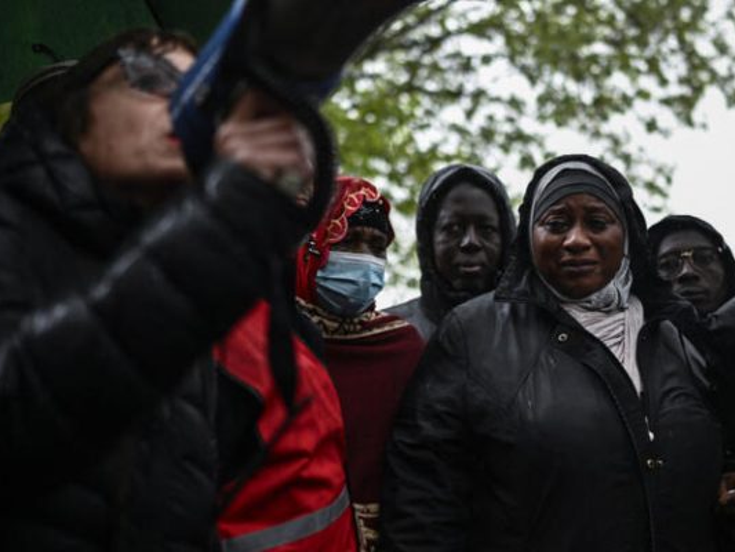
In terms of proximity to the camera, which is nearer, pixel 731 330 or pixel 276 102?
pixel 276 102

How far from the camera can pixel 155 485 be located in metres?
1.90

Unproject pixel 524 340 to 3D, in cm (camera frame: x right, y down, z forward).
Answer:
(48, 20, 450)

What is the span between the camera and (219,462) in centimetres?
229

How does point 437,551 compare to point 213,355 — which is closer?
point 213,355

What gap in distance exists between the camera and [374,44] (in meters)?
14.8

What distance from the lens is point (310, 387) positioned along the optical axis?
3440mm

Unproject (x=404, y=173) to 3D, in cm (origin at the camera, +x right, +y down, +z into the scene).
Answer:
(43, -119, 1707)

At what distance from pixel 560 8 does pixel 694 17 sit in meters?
1.46

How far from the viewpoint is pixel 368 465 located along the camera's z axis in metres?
4.66

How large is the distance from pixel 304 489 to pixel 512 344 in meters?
1.21

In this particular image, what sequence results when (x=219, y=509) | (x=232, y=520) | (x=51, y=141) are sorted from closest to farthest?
(x=51, y=141) < (x=219, y=509) < (x=232, y=520)

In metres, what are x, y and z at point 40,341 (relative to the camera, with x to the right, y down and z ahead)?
(-0.32, 0.07, 1.49)

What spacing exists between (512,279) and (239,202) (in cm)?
335

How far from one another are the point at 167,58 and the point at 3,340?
480 millimetres

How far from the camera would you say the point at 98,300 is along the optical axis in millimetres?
1487

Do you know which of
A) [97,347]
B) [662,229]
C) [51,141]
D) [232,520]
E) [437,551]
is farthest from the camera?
[662,229]

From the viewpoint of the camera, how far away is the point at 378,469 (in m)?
4.66

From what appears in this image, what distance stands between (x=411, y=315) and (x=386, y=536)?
1.80 m

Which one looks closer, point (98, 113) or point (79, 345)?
point (79, 345)

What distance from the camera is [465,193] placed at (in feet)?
19.5

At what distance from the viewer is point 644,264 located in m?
4.85

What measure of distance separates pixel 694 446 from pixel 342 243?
140 centimetres
